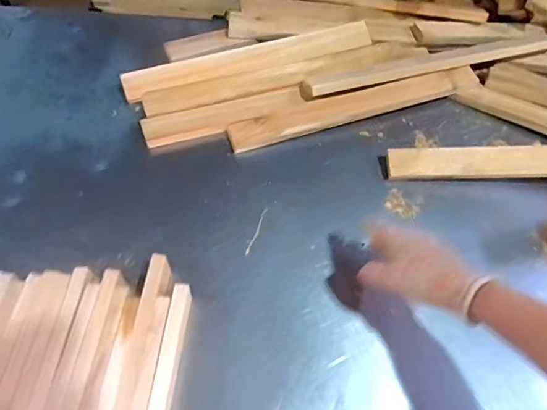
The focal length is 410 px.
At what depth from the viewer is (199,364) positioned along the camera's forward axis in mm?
524

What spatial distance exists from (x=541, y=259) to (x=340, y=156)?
0.364 metres

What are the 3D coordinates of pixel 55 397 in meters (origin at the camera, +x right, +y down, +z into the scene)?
(-0.243, 0.215, 0.456)

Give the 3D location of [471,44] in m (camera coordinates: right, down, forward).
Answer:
(0.432, -0.351, 0.892)

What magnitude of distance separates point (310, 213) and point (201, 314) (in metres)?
0.230

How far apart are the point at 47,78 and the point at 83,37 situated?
120mm

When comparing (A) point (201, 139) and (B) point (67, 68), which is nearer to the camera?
(A) point (201, 139)

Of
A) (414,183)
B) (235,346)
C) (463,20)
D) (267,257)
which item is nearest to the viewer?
(235,346)

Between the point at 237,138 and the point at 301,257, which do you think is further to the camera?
the point at 237,138

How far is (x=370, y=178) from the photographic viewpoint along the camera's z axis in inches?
27.83

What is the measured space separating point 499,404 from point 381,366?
0.524 feet

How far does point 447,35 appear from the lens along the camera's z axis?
88.4 centimetres

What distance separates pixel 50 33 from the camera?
0.833 m

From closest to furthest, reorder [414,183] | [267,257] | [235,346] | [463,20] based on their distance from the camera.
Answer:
[235,346] → [267,257] → [414,183] → [463,20]

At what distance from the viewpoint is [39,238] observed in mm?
610

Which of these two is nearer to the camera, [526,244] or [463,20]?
[526,244]

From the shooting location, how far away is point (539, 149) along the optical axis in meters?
0.714

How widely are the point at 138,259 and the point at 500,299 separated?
1.534ft

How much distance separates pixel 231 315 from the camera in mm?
569

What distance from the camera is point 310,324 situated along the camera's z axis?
0.574m

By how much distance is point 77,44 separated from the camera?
81.7 centimetres

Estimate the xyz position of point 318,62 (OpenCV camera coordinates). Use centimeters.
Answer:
(8.6, -27.7, 79.1)

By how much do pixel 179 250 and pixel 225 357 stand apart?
0.563 ft
